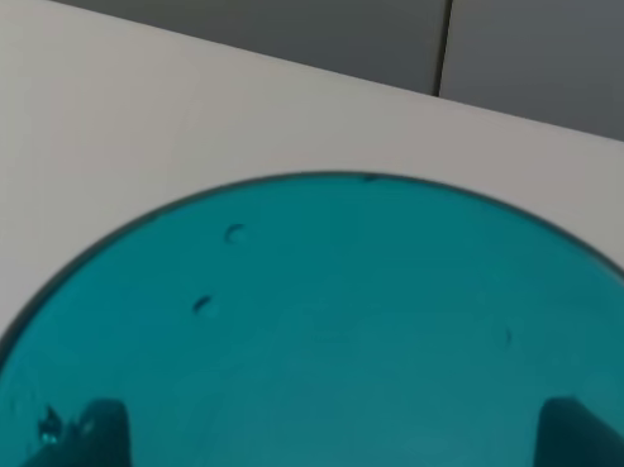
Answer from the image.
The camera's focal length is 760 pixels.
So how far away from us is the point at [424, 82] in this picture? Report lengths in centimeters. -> Depth: 44.6 centimeters.
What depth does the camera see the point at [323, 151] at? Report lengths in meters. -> Roughly 0.279 meters.
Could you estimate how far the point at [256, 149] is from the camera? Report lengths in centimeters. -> 28.0 centimeters.
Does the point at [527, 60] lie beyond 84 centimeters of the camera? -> No
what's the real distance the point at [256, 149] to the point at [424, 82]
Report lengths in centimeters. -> Straight line: 19.6 centimeters.
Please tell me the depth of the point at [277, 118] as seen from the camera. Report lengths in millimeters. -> Its depth is about 294 millimeters.
